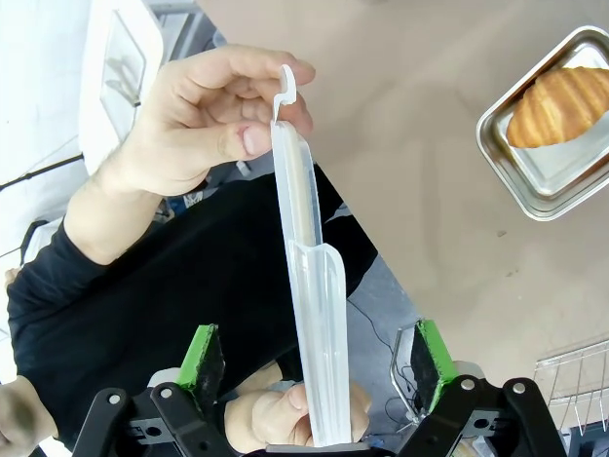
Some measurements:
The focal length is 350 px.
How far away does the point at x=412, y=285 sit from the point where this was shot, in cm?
51.2 cm.
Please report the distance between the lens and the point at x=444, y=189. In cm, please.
I'd say 42.1 cm.
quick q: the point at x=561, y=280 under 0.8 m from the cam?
Yes
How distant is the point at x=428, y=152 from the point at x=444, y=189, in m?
Roughly 0.051 m.
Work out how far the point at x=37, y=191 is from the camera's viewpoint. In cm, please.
Depth: 191.4 cm.
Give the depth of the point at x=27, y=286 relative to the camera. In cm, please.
I'd estimate 41.3 cm.
